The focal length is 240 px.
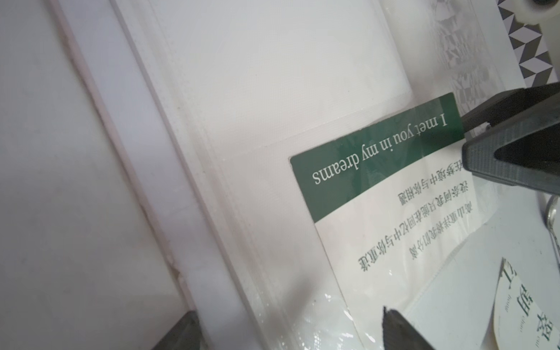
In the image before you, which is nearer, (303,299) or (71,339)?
(71,339)

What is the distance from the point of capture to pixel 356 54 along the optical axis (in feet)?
0.530

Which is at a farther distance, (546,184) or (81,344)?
(546,184)

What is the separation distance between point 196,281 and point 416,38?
0.803 feet

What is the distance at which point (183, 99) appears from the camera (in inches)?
4.15

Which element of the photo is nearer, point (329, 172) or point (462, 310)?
point (329, 172)

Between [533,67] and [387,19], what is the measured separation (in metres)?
0.453

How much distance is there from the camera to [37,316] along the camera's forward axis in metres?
0.079

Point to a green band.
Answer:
[373, 159]

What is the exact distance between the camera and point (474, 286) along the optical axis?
0.752 feet

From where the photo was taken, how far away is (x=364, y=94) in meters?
0.161

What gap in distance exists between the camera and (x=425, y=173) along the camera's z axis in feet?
0.591

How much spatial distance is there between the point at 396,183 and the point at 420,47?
0.427ft

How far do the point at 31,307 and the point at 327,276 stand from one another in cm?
12.4

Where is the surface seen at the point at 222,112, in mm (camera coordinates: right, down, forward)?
(-27, -27, 111)

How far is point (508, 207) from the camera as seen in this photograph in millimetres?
300

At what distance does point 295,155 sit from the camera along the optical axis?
12.5cm

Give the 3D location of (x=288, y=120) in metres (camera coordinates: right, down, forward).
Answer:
(0.004, -0.027, 0.126)
